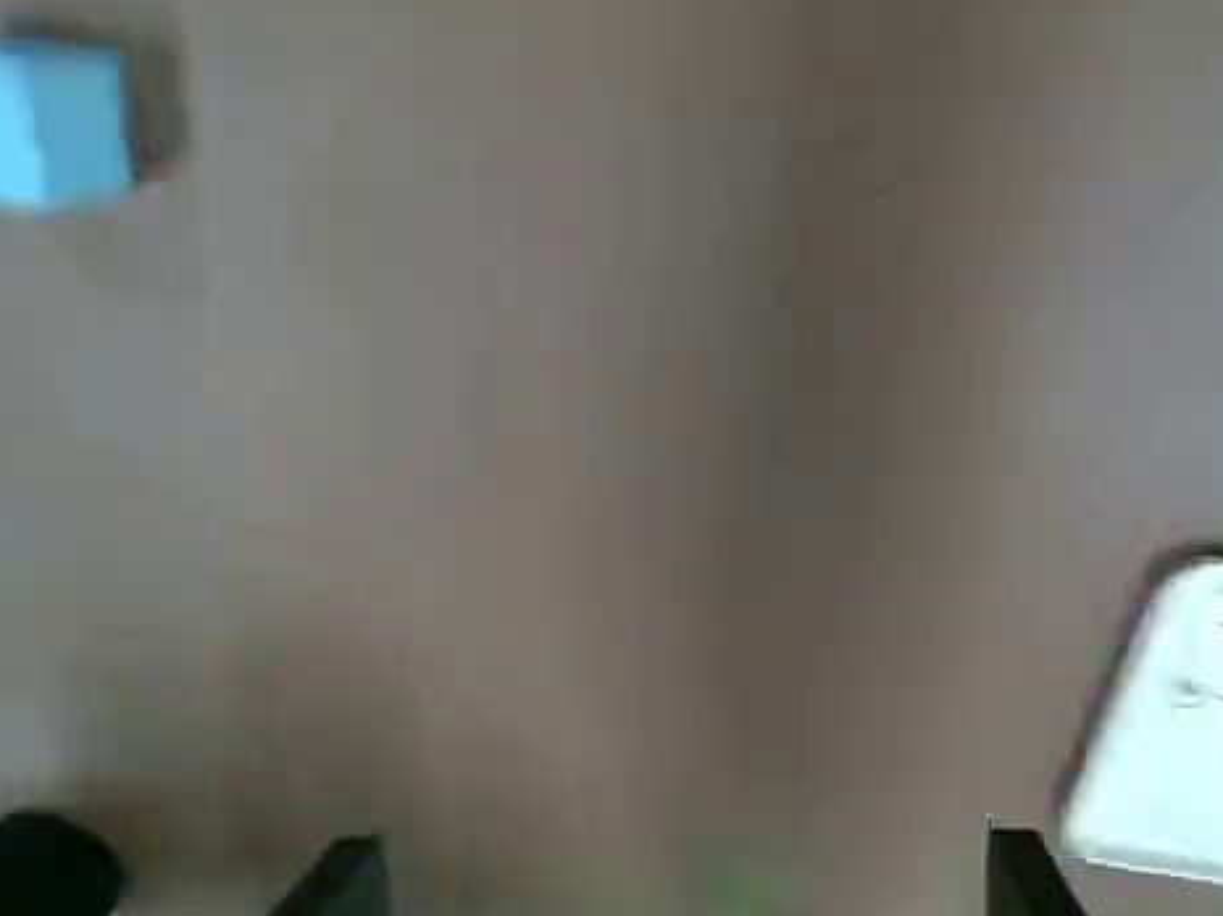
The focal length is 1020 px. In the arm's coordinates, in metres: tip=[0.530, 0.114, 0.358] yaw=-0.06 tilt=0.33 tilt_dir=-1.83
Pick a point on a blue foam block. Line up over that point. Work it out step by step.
Blue foam block: pixel (22, 122)
Where the gripper would land: (788, 272)
Error right in the picture ~ -0.306 m
Error up in the picture ~ 0.074 m
Picture right, in the arm's axes = (cos(yaw), sin(yaw)) = (cos(-0.06), sin(-0.06)) = (0.998, -0.060)
Picture up, in the arm's axes = (-sin(yaw), cos(yaw)) = (0.060, 0.998)
Move = error right * picture right + error up * picture up = -0.306 * (0.998, -0.060) + 0.074 * (0.060, 0.998) = (-0.301, 0.092) m
New position = tip + move = (0.530, 0.114) + (-0.301, 0.092) = (0.229, 0.206) m
Distance to move = sqrt((-0.301)**2 + 0.092**2) = 0.315 m
Lined up before the move (within 0.02 m)? 0.315 >= 0.02, so no
